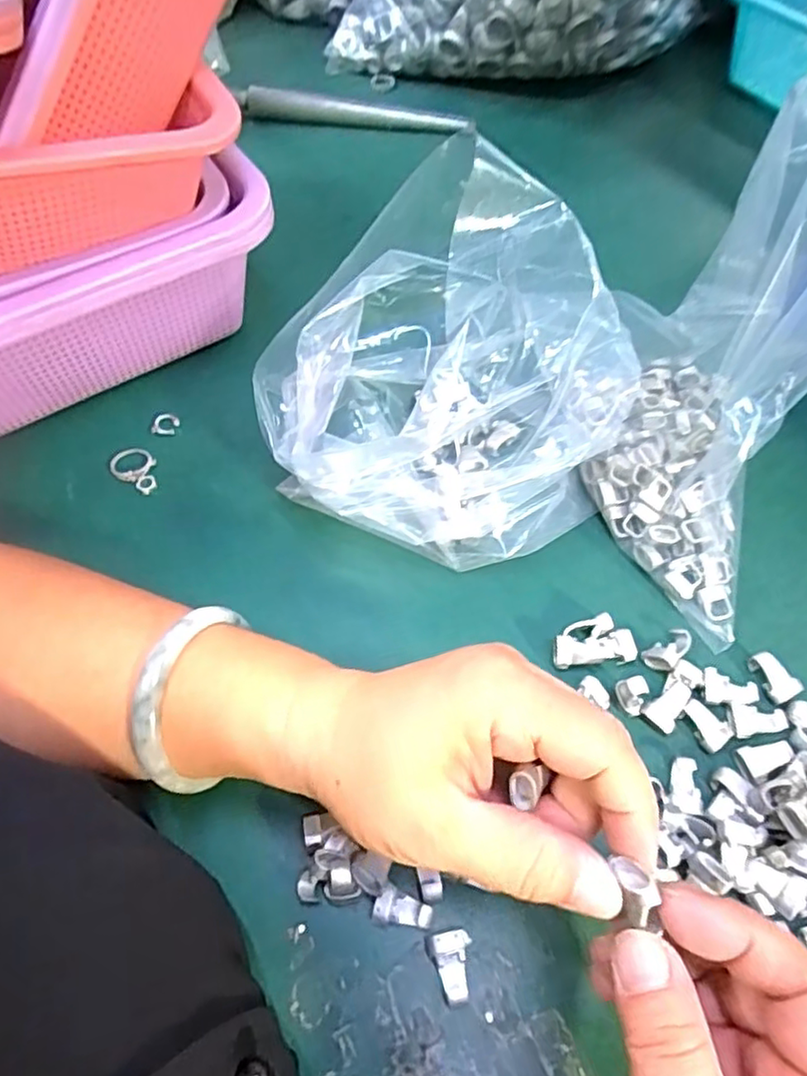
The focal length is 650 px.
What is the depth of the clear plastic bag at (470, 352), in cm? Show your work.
Edges: (549, 189), (289, 499)
True size ~ 19.5 cm
Size in the image = sqrt((549 - 289)**2 + (499 - 189)**2) = 405 px
Depth = focal length * true size / size in the image = 650 * 19.5 / 405 = 31.3 cm
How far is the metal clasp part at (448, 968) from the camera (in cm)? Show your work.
Edges: (443, 931), (467, 1002)
True size ~ 2.7 cm
Size in the image = sqrt((467 - 443)**2 + (1002 - 931)**2) = 75 px
Depth = focal length * true size / size in the image = 650 * 2.7 / 75 = 23.4 cm
